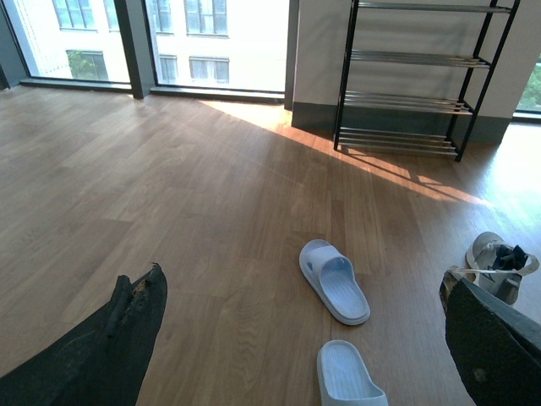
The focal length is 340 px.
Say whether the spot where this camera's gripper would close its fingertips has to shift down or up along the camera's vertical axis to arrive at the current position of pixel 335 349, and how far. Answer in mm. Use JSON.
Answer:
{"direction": "down", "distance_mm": 248}

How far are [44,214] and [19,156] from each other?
493 mm

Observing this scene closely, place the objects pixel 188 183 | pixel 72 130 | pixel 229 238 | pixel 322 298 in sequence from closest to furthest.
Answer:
1. pixel 322 298
2. pixel 229 238
3. pixel 188 183
4. pixel 72 130

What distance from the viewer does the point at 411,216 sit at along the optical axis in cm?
99.5

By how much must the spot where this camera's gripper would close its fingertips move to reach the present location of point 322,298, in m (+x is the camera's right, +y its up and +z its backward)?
(0.105, -0.176, -0.634)

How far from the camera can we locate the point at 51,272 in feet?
2.597

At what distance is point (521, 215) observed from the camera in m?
1.004

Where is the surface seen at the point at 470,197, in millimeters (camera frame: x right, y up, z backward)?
(645, 32, -1081)

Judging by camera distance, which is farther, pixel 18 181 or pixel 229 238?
pixel 18 181

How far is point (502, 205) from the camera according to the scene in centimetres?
104.8

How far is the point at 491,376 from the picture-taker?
7.9 cm

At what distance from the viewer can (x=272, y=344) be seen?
0.650 meters

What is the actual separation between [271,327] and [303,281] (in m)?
0.146

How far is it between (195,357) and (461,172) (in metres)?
1.094

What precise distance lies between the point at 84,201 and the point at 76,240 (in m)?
0.194

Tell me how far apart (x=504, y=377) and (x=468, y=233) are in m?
0.992

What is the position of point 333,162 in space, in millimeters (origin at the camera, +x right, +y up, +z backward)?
(235, 166, -1258)

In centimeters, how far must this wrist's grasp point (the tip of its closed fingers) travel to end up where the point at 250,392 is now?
56.1

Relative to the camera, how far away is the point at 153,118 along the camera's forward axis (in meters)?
1.625

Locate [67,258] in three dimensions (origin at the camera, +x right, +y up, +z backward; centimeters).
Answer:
(-50.5, -12.6, -83.1)

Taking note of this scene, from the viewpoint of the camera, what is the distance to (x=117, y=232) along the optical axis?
3.001 ft

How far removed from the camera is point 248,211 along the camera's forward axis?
998 millimetres

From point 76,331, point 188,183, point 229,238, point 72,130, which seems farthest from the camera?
point 72,130

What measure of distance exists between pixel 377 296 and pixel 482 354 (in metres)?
0.715

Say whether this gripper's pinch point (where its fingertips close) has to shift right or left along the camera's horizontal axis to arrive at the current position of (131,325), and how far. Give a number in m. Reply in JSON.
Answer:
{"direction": "left", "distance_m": 0.041}

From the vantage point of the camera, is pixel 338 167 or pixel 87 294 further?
pixel 338 167

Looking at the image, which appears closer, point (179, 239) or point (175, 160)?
point (179, 239)
